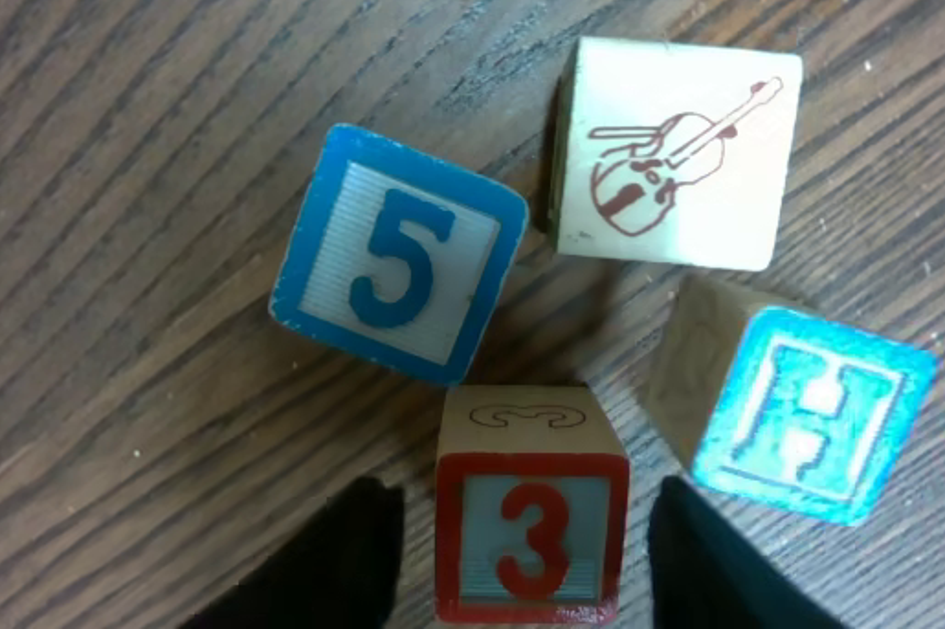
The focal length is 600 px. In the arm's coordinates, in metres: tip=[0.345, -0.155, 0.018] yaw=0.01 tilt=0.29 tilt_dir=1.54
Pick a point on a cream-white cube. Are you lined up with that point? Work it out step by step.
Cream-white cube: at (676, 125)
Going straight down, the gripper lands at: (498, 511)
Gap right in the image ≈ 0.024 m
Gap up in the image ≈ 0.059 m
Image right, in the arm's axes = (cos(yaw), sin(yaw)) = (cos(0.01), sin(0.01)) = (1.000, 0.010)
Image up, in the arm's axes = (-sin(yaw), cos(yaw)) = (-0.010, 1.000)
Move = gap right × image right + gap up × image up = 0.024 × (1.000, 0.010) + 0.059 × (-0.010, 1.000) = (0.023, 0.059) m
Goal = tip + move = (0.345, -0.155) + (0.023, 0.059) = (0.368, -0.096) m
Distance to move = √(0.023² + 0.059²) = 0.063 m
Lined up (within 0.02 m)? 0.063 ≥ 0.02, so no
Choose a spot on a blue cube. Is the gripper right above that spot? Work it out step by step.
Blue cube: at (411, 226)
Going straight down, the gripper lands at: (498, 511)
Gap right in the image ≈ -0.013 m
Gap up in the image ≈ 0.045 m
Image right, in the arm's axes = (cos(yaw), sin(yaw)) = (cos(0.01), sin(0.01)) = (1.000, 0.010)
Image up, in the arm's axes = (-sin(yaw), cos(yaw)) = (-0.010, 1.000)
Move = gap right × image right + gap up × image up = -0.013 × (1.000, 0.010) + 0.045 × (-0.010, 1.000) = (-0.013, 0.045) m
Goal = tip + move = (0.345, -0.155) + (-0.013, 0.045) = (0.332, -0.110) m
Distance to move = √((-0.013)² + 0.045²) = 0.047 m
Lined up (within 0.02 m)? 0.047 ≥ 0.02, so no
